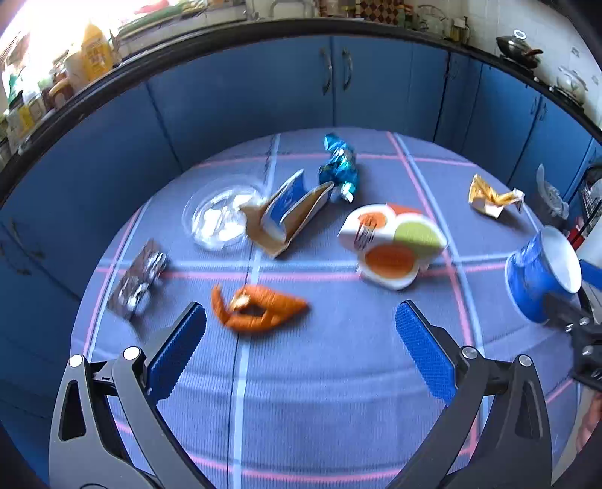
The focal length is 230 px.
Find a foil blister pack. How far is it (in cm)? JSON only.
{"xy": [137, 282], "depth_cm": 15.4}
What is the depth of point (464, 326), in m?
0.135
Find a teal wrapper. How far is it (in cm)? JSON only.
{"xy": [338, 169], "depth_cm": 20.2}
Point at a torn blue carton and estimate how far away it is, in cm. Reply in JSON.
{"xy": [289, 212], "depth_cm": 18.0}
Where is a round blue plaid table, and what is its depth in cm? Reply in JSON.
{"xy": [320, 394], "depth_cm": 12.2}
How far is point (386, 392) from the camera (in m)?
0.118
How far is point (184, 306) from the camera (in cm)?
16.5
